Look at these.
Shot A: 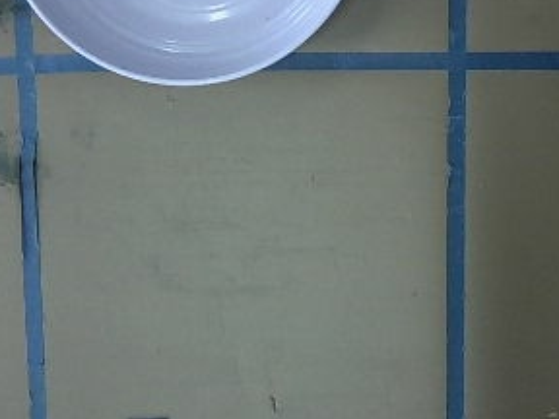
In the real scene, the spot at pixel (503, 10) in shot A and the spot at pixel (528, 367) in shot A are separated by 199 mm, point to point.
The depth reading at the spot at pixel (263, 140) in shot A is 501 mm.
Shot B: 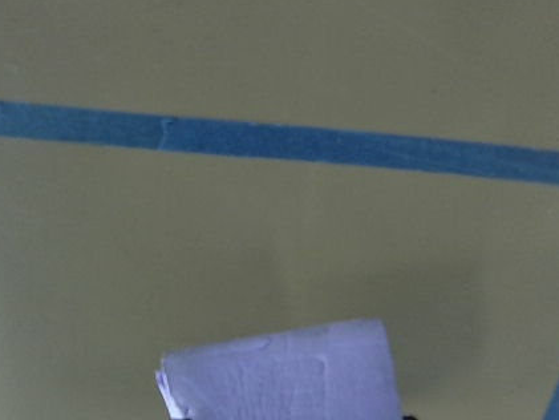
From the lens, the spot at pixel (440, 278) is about 195 mm away.
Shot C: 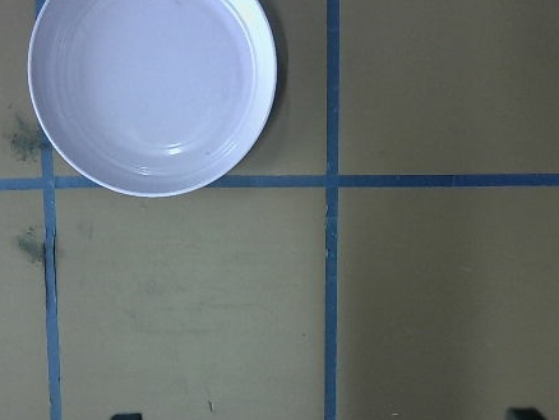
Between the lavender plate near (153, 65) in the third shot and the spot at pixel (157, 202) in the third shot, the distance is 113 mm.
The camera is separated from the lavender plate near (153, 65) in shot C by 487 mm.
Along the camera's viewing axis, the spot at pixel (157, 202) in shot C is 499 mm out.
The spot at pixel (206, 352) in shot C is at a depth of 508 mm.
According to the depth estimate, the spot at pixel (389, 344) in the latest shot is 497 mm from the camera.
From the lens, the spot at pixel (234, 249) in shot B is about 185 mm away.
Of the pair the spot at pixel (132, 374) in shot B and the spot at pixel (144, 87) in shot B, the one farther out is the spot at pixel (132, 374) in shot B.
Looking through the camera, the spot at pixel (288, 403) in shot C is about 507 mm away.
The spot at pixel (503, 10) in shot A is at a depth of 464 mm.
